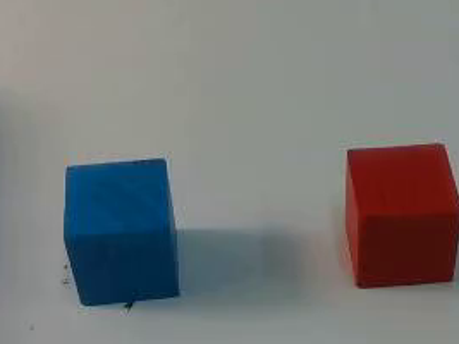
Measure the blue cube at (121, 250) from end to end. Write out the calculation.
Physical size ≈ 6.6 cm
Edges: (113, 164), (126, 301)
Size in the image = √((126 - 113)² + (301 - 164)²) = 138 px
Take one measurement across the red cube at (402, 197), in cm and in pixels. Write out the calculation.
Physical size ≈ 6.6 cm
Edges: (398, 146), (409, 283)
Size in the image = √((409 - 398)² + (283 - 146)²) = 137 px
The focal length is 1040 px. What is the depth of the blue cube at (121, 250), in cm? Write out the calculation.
Depth = focal length · physical size / size in the image = 1040 · 6.6 / 138 = 49.7 cm
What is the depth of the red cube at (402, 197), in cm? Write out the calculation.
Depth = focal length · physical size / size in the image = 1040 · 6.6 / 137 = 50.1 cm
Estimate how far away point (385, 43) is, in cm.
64.4
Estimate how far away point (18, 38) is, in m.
0.656
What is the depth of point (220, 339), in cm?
49.1
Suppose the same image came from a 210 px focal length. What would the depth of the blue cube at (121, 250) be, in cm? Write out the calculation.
Depth = focal length · physical size / size in the image = 210 · 6.6 / 138 = 10.0 cm
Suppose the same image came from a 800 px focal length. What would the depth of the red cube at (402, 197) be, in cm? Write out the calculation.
Depth = focal length · physical size / size in the image = 800 · 6.6 / 137 = 38.5 cm
